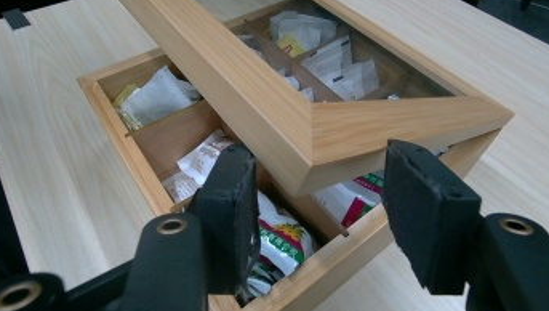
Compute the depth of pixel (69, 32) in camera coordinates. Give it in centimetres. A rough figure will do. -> 43 centimetres
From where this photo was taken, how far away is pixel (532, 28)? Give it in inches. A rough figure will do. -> 61 inches
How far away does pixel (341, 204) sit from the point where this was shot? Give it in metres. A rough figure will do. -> 0.22 metres
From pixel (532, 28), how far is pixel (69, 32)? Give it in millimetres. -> 1892 millimetres
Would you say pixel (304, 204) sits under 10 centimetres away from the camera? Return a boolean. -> false
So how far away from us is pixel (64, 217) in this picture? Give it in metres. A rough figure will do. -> 0.28 metres
